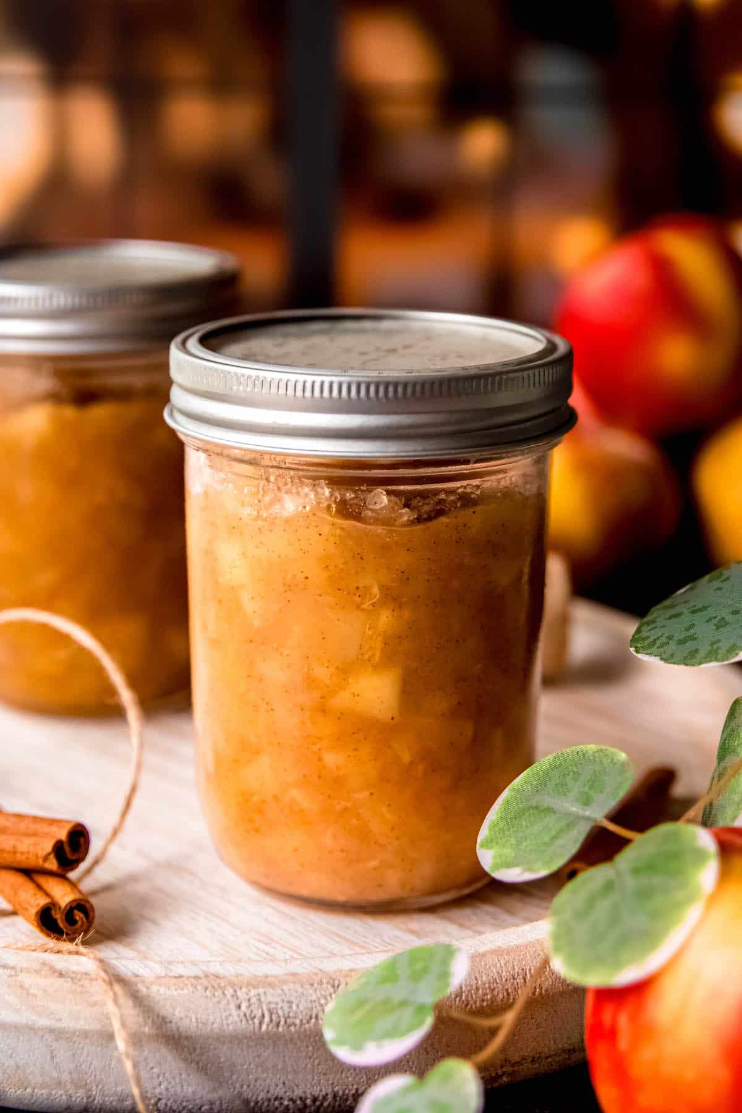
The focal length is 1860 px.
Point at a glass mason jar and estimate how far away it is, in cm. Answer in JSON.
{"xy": [363, 587], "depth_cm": 33.3}
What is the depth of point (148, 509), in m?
0.435
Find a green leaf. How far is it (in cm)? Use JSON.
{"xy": [633, 906], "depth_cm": 29.0}
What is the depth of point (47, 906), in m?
0.350
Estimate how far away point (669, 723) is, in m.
0.446
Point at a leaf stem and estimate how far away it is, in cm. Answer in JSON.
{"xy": [511, 1016], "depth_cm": 28.6}
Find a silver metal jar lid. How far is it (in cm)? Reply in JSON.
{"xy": [370, 383], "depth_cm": 32.3}
